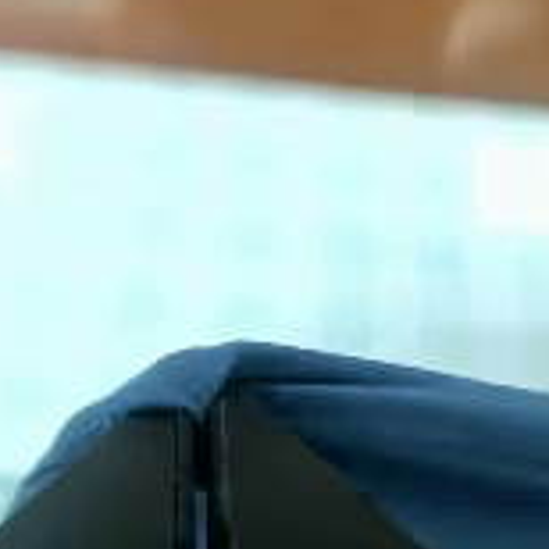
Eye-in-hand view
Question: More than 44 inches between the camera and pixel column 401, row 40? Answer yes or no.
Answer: no

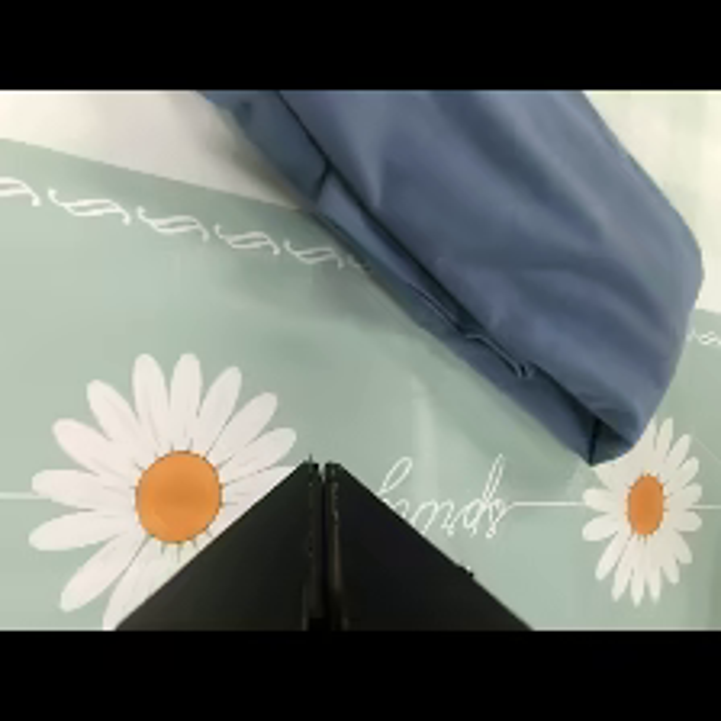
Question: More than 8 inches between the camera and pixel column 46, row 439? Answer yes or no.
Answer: yes

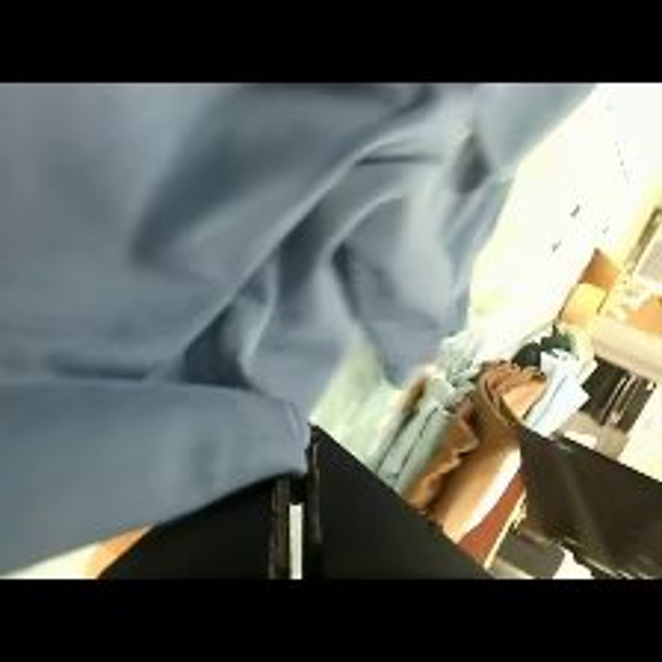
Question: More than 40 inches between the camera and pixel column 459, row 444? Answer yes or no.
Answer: no

